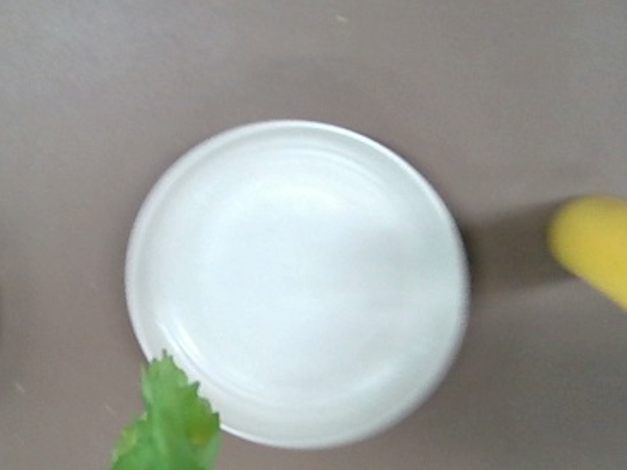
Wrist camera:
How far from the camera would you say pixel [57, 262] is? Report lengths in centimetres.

~42.8 centimetres

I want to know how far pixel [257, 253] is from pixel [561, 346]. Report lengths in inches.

~7.7 inches

